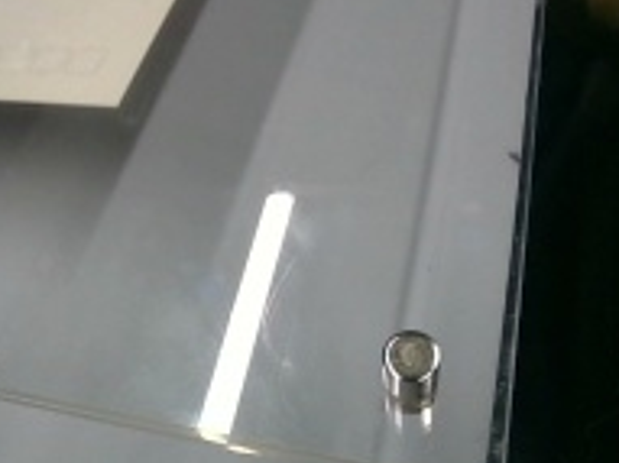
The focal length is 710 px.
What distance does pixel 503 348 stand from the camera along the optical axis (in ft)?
0.527

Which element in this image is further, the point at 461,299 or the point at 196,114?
the point at 196,114

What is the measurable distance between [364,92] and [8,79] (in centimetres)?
10.7

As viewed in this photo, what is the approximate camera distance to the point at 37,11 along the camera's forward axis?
0.754 feet

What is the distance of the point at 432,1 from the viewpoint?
0.236m

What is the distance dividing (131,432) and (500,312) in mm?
88

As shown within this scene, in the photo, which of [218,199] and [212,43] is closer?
[218,199]

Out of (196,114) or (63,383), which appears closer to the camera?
(63,383)

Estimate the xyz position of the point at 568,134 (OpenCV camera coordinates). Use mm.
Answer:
(102, -38, 290)

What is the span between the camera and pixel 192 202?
0.605 feet

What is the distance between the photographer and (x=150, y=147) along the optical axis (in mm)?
196

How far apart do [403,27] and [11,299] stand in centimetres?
14.4

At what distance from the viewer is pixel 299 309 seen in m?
0.166

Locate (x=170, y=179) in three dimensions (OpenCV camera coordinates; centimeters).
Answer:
(-3.8, -1.4, 18.9)

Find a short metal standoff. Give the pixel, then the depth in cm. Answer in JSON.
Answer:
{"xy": [409, 370], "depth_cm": 15.7}

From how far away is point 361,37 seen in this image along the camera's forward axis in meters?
0.225

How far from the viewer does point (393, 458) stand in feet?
0.474

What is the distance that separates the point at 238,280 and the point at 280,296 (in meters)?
0.011
